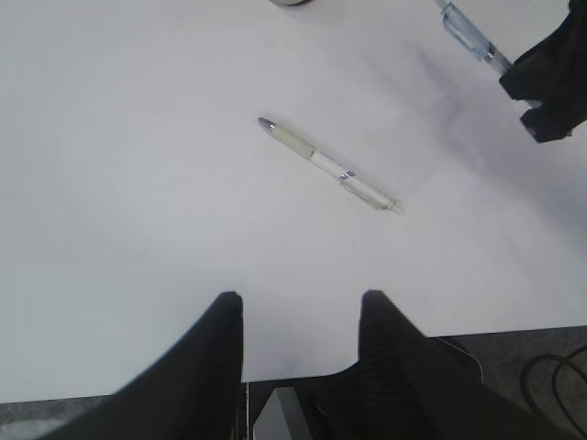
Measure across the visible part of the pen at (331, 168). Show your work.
Real size ~ 14.7 cm
Edges: (258, 120), (400, 214)
Size in pixels = sqrt((400 - 258)**2 + (214 - 120)**2) = 170 px
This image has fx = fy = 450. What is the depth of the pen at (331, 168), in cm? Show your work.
Depth = focal length * real size / size in pixels = 450 * 14.7 / 170 = 38.9 cm
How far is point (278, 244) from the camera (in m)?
0.379
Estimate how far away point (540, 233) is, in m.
0.413
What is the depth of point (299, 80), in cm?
39.6
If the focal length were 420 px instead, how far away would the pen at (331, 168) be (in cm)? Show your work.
Depth = focal length * real size / size in pixels = 420 * 14.7 / 170 = 36.3 cm
